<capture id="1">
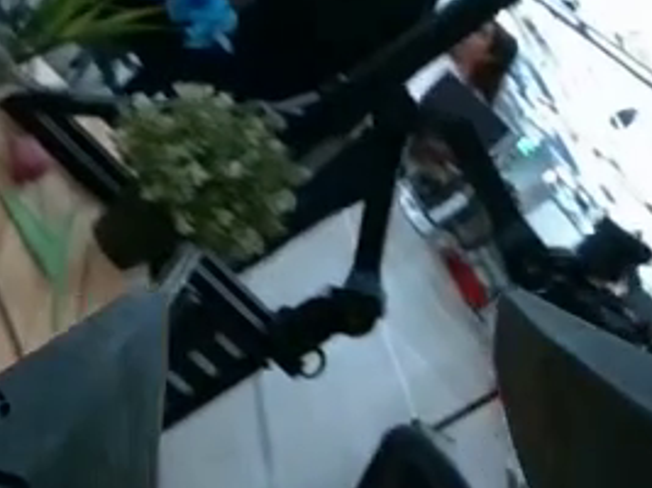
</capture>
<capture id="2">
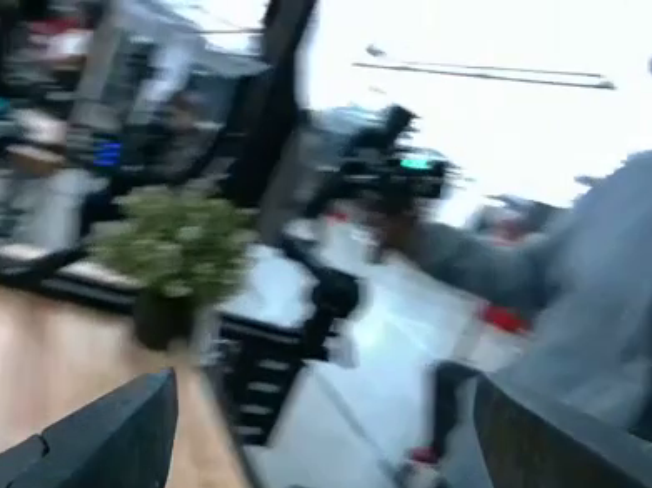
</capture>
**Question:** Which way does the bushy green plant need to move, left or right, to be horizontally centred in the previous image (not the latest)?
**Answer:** right

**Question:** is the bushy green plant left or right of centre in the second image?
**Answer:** left

